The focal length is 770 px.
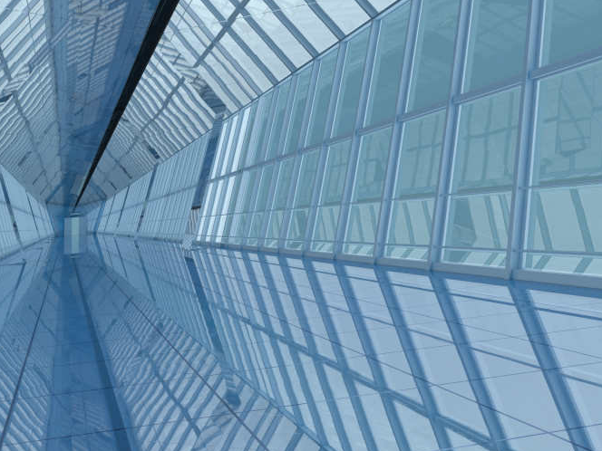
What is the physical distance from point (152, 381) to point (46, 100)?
1554 centimetres

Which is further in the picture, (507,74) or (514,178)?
(507,74)

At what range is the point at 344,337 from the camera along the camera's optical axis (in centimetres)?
596

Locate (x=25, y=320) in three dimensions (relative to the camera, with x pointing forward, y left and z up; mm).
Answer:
(8504, 2803, -912)

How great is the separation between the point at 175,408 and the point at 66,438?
575 mm

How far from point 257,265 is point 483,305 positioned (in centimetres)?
787

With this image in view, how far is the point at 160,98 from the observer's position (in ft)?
61.8

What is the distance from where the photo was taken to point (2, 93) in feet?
61.0

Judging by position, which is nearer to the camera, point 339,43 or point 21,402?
point 21,402

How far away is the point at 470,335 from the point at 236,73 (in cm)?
1327

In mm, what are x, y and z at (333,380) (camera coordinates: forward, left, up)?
(4547, -163, -760)

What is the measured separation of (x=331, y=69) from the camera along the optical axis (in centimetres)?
3619

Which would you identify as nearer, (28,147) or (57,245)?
(28,147)

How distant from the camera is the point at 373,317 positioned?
6867 mm

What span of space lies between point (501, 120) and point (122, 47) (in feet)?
95.9

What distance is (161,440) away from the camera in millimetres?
3619

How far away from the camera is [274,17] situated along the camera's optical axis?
1240 centimetres

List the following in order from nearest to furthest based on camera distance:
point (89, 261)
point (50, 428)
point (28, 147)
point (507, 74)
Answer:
point (50, 428) < point (89, 261) < point (28, 147) < point (507, 74)

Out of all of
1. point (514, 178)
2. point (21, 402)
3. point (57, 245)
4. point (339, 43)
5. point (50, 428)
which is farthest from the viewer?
point (57, 245)

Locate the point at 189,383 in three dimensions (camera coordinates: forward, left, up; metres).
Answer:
(4.74, 0.62, -0.81)

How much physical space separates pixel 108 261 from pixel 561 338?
16795mm

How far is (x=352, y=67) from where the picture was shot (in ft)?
117

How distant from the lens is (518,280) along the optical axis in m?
8.96
